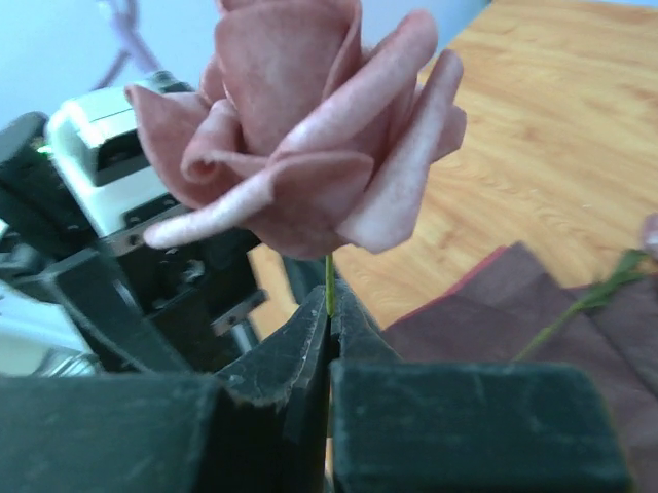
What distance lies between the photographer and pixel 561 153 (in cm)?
52.4

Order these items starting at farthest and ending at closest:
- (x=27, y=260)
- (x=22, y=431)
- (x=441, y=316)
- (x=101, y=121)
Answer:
(x=441, y=316)
(x=27, y=260)
(x=101, y=121)
(x=22, y=431)

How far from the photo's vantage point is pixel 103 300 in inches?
7.78

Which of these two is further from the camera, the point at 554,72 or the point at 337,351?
the point at 554,72

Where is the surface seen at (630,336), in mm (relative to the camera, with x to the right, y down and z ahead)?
(270, 80, 378)

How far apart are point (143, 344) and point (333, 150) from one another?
157 millimetres

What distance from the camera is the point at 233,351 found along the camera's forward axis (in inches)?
10.78

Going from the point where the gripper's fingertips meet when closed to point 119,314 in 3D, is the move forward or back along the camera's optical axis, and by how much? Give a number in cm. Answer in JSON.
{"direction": "forward", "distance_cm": 5.2}

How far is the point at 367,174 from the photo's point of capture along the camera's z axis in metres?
0.10

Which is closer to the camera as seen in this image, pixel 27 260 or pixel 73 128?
pixel 73 128

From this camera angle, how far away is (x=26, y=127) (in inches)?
9.76

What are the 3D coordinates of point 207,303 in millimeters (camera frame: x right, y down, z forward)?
(-70, 33, 259)

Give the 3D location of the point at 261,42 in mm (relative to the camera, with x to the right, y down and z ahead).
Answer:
(-14, -43, 94)

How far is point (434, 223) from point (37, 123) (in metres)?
0.45

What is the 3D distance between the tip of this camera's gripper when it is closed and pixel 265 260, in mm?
600

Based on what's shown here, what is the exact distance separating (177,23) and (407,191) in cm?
67.5

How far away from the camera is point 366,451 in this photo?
3.1 centimetres

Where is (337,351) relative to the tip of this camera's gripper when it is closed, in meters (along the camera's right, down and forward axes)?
(0.000, 0.005, -0.055)

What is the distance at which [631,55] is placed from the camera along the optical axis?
54.1 cm

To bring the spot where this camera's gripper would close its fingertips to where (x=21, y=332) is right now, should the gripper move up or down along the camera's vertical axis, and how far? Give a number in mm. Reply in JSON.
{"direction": "down", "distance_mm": 75}

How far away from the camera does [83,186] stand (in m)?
0.21

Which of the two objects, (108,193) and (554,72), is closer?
(108,193)

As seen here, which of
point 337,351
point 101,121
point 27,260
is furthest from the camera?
point 27,260

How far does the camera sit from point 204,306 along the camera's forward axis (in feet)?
0.83

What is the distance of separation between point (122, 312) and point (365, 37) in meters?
0.70

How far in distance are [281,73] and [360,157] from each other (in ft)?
0.08

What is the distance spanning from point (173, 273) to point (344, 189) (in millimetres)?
170
